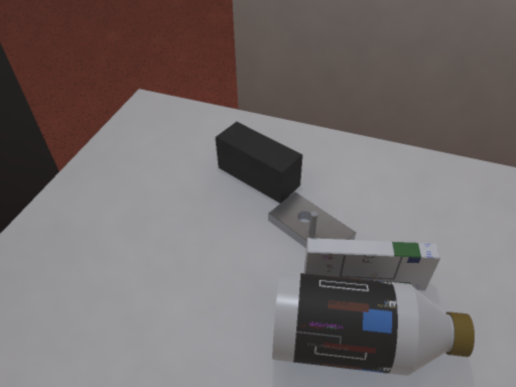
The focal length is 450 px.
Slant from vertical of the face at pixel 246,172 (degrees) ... 0
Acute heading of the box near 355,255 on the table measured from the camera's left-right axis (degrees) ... 4
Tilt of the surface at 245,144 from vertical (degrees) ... 90
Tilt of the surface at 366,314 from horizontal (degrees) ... 18
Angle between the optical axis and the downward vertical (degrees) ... 44
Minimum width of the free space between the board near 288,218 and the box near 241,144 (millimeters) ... 5
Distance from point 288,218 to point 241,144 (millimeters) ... 89
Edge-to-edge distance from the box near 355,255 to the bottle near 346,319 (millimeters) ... 16
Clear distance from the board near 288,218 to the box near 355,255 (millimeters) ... 8
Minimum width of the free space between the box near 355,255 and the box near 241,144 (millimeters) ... 82
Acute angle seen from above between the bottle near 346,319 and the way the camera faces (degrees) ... 82
